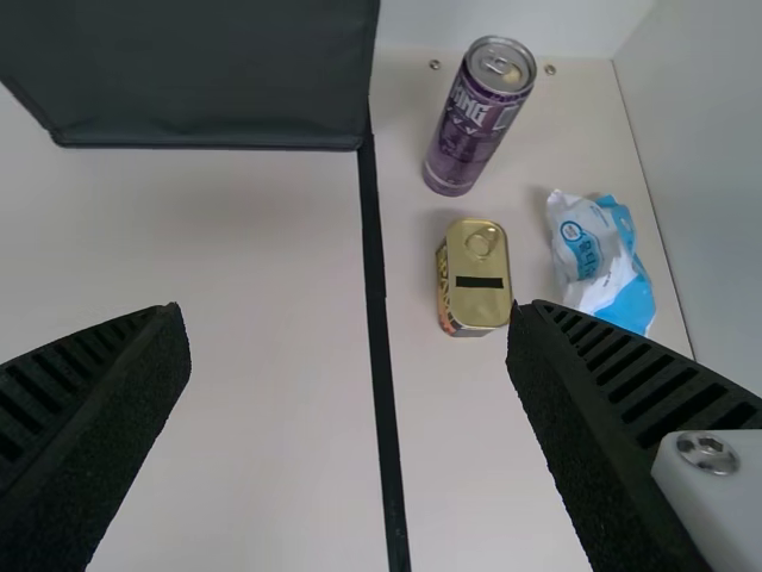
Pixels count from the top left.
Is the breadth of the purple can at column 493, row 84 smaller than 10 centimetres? yep
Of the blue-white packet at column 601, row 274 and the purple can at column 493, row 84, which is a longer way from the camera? the blue-white packet
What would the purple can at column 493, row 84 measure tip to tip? 15.5 centimetres
